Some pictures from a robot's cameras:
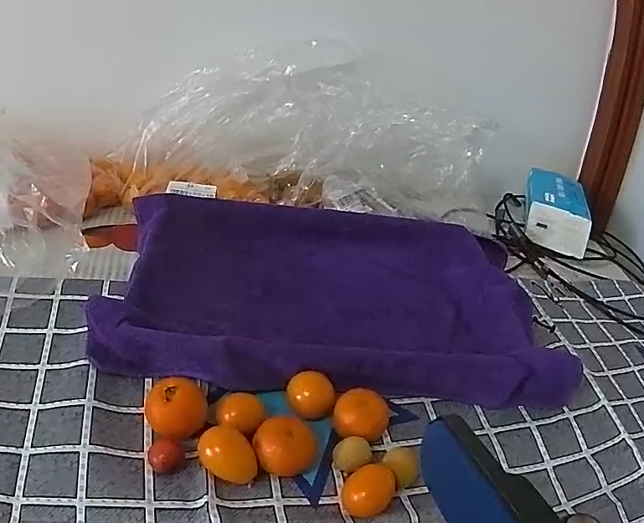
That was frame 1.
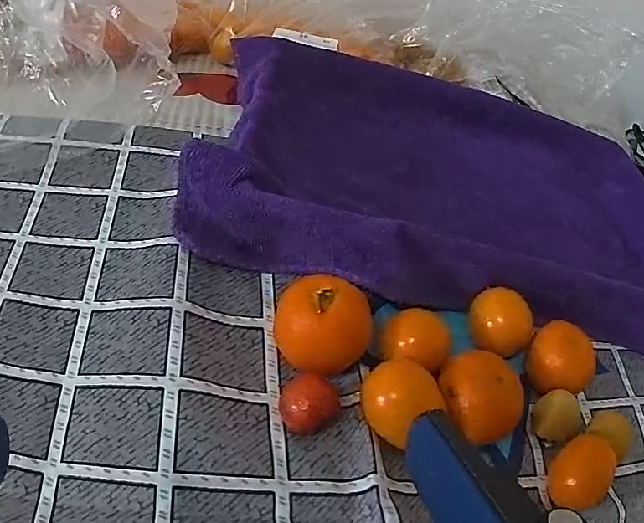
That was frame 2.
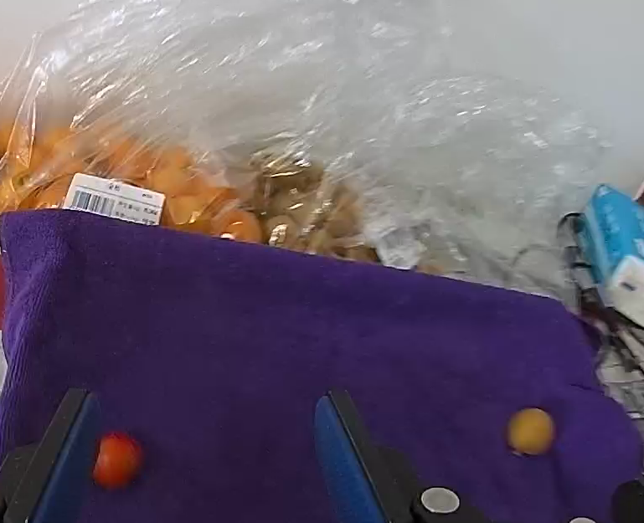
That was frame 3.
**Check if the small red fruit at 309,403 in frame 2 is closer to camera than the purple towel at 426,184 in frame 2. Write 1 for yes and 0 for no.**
1

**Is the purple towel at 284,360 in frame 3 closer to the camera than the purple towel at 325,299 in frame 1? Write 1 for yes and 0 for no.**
1

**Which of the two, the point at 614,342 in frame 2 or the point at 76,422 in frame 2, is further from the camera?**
the point at 614,342 in frame 2

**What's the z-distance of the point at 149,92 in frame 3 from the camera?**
around 286 millimetres

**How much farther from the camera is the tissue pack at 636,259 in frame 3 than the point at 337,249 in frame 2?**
172 millimetres

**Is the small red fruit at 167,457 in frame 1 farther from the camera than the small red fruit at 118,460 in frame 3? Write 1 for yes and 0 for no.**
1

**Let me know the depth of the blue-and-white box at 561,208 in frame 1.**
around 610 millimetres

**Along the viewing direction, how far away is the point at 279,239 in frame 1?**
around 528 millimetres

